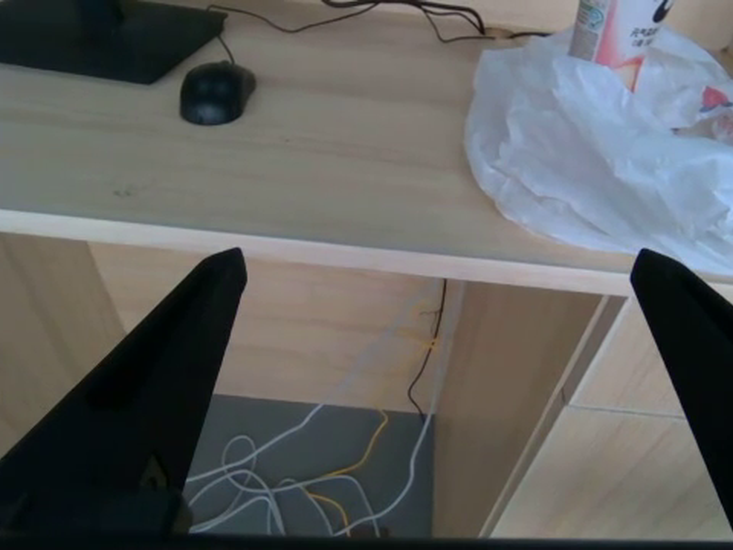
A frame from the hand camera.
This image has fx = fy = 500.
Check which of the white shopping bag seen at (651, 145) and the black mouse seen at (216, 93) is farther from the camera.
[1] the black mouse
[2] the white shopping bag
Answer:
1
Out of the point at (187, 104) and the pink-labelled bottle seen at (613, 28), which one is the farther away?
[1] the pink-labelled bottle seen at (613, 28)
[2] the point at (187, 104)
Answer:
2
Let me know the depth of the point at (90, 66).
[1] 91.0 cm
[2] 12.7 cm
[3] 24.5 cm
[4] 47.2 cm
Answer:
4
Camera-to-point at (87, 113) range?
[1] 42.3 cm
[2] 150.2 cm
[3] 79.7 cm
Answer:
1
